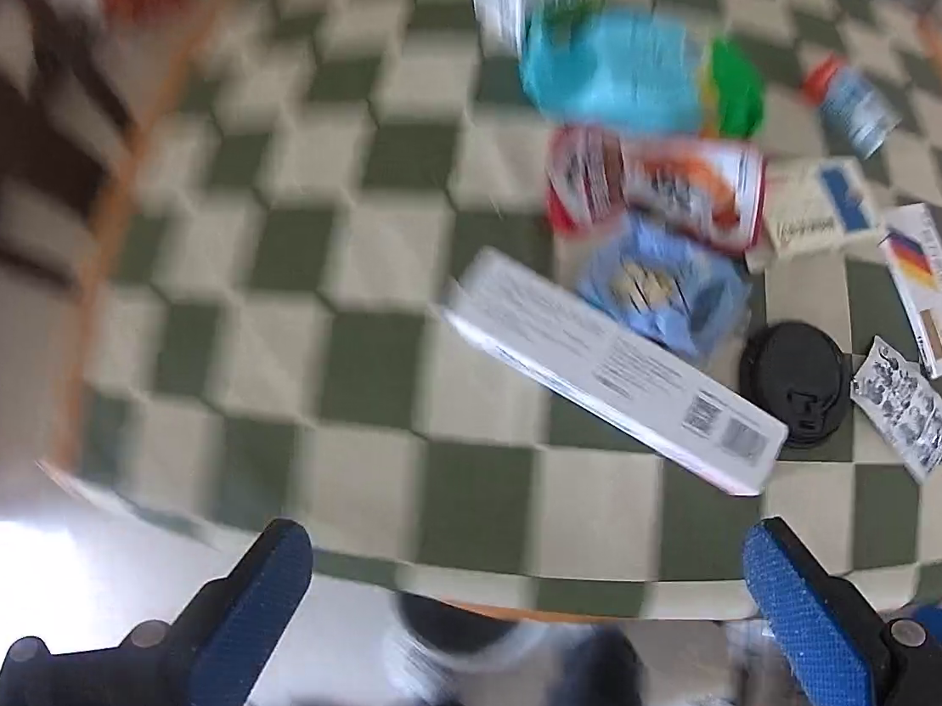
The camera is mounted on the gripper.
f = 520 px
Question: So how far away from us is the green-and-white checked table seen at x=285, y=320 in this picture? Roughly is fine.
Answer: 30 cm

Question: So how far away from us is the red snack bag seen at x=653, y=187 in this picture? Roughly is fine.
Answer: 31 cm

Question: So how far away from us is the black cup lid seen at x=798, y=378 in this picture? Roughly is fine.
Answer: 29 cm

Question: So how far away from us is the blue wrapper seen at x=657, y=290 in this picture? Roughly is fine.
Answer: 30 cm

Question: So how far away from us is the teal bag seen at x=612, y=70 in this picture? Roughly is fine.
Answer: 32 cm

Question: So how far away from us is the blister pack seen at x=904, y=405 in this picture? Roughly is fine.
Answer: 28 cm

